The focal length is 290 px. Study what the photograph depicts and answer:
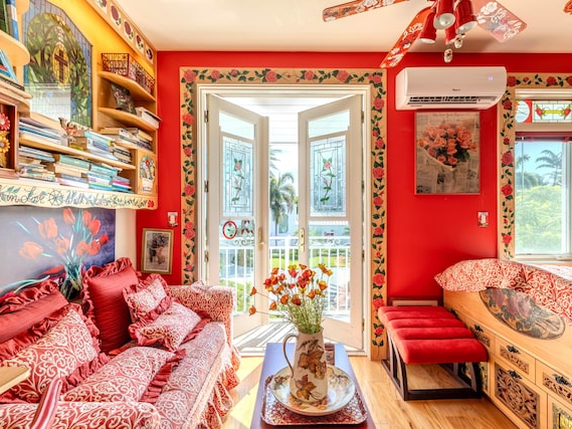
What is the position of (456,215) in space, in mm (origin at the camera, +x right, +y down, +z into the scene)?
(1540, 9, 2587)

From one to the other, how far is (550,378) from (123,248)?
293 centimetres

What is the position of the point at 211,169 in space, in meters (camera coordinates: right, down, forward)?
(-0.70, -0.43, 2.75)

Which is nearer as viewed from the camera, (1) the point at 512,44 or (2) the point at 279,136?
(1) the point at 512,44

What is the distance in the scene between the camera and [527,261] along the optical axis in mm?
2626

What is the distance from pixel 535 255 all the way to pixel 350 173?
1896 mm

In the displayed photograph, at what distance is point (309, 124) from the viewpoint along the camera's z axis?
2990 mm

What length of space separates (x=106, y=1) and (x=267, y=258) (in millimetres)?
2491

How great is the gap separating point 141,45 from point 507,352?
136 inches

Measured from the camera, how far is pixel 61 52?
1.65 metres

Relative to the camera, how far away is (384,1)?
1.40 m

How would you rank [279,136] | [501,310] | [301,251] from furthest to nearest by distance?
[279,136]
[301,251]
[501,310]

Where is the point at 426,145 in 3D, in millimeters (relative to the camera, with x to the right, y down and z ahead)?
(1245, -612, 2544)

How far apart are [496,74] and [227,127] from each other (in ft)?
7.71

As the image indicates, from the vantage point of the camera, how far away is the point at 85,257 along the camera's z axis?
190 centimetres

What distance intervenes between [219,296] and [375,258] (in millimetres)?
1378

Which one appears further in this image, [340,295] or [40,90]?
[340,295]

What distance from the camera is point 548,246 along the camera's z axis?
2.69m

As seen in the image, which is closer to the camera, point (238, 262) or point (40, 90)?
point (40, 90)

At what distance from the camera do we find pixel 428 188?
2.56 metres

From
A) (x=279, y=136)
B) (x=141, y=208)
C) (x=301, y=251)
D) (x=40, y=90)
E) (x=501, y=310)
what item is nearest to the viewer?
(x=40, y=90)

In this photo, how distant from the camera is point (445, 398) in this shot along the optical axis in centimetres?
200

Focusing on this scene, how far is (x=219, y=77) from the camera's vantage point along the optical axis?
2.60 m
